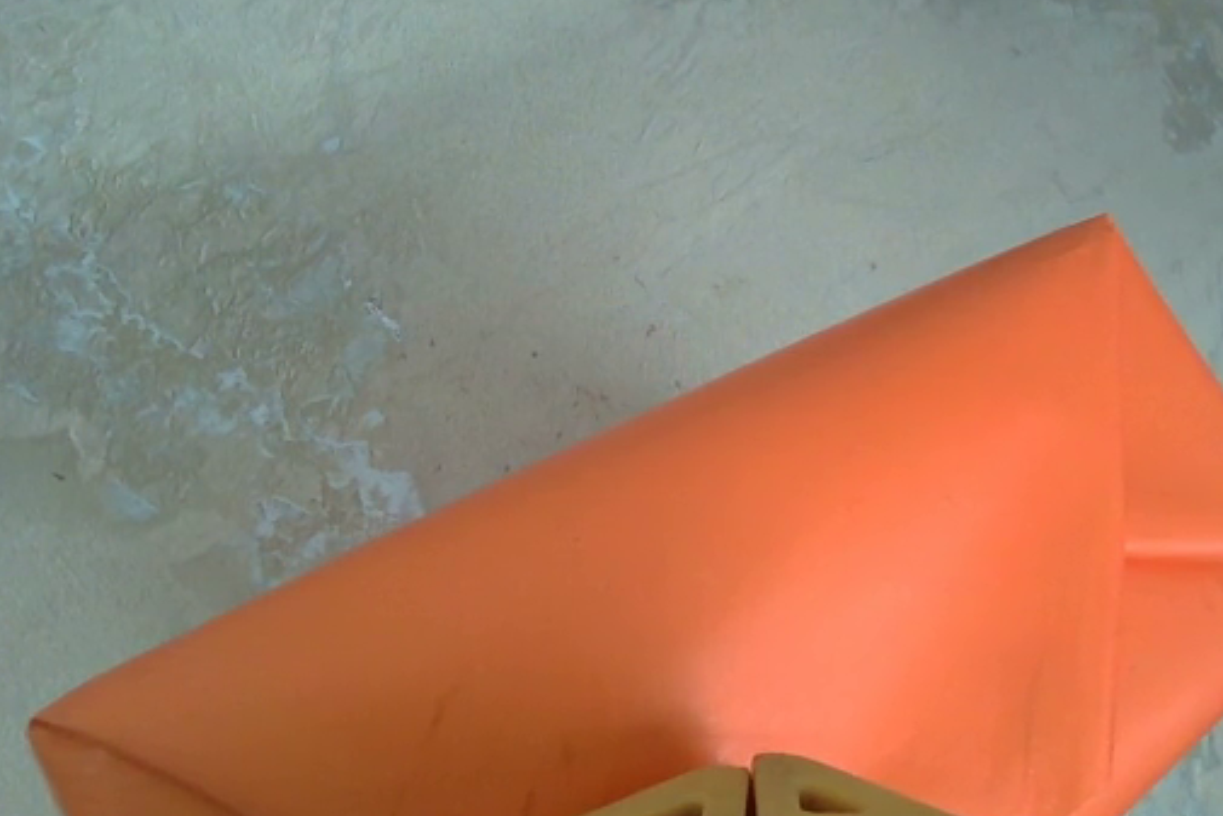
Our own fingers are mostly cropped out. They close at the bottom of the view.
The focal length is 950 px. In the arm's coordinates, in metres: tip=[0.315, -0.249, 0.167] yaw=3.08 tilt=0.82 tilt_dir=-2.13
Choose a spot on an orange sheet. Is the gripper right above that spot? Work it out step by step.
Orange sheet: pixel (969, 550)
Spot straight below the gripper: (450, 727)
Offset right in the picture: about 0.027 m
Offset up in the picture: about 0.027 m
Picture right, in the arm's axes = (cos(yaw), sin(yaw)) = (cos(3.08), sin(3.08)) = (-0.998, 0.062)
Picture up, in the arm's axes = (-sin(yaw), cos(yaw)) = (-0.062, -0.998)
Move = offset right * picture right + offset up * picture up = 0.027 * (-0.998, 0.062) + 0.027 * (-0.062, -0.998) = (-0.029, -0.025) m
Target = tip + move = (0.315, -0.249) + (-0.029, -0.025) = (0.286, -0.274) m
Length of the move = sqrt((-0.029)^2 + (-0.025)^2) = 0.038 m
Lined up (within 0.02 m)? 0.038 >= 0.02, so no
